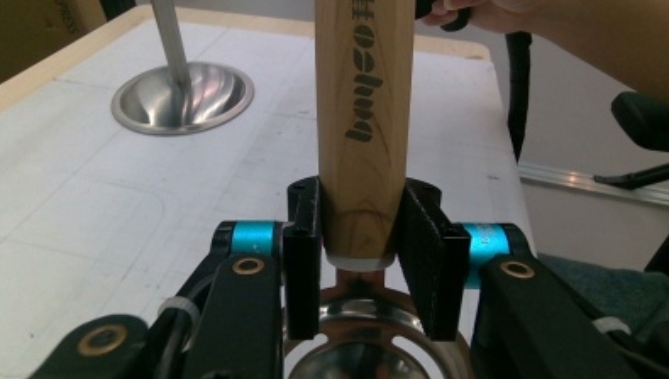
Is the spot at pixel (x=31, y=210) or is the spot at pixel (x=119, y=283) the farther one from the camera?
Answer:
spot at pixel (x=31, y=210)
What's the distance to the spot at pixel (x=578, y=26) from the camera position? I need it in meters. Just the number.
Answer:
0.296
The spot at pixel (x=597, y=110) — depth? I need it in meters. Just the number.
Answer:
1.302
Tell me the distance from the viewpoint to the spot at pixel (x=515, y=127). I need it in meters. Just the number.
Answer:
0.391
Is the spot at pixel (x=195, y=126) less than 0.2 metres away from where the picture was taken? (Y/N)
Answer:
N
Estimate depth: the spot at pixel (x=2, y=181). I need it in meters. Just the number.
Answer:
0.295
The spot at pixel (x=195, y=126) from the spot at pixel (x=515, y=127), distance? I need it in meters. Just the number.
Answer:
0.328
